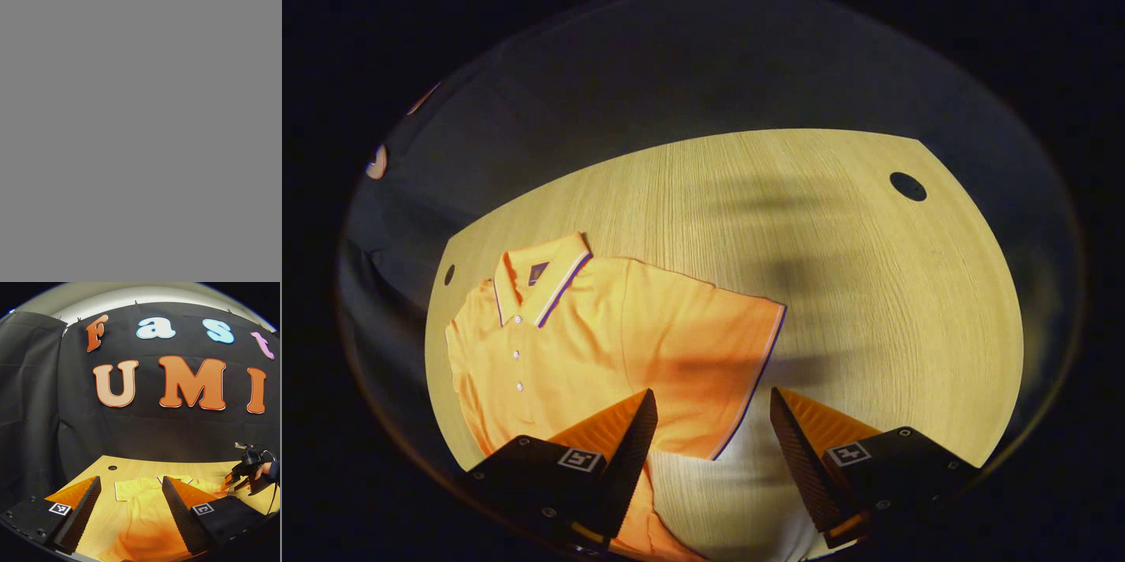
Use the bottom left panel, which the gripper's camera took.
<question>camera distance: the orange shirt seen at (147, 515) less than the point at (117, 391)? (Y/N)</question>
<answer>Y</answer>
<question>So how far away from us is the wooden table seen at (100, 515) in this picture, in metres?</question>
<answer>It's roughly 0.310 metres from the lens.</answer>
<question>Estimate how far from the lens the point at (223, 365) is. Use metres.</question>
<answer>About 0.513 metres.</answer>
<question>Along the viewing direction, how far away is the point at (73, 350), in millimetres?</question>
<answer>Its depth is about 718 millimetres.</answer>
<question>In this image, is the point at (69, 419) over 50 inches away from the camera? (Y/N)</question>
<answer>N</answer>
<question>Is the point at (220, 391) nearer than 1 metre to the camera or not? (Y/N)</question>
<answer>Y</answer>
